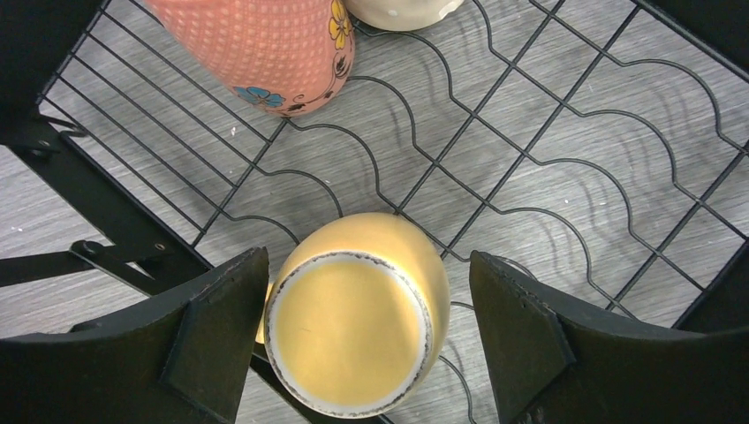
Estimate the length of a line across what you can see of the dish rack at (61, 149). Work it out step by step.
Physical size ≈ 39.7 cm
Edges: (27, 165), (740, 165)
Size in pixels = 740 - 27 = 713 px
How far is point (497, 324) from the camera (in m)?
0.116
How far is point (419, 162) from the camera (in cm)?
24.5
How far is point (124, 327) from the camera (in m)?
0.073
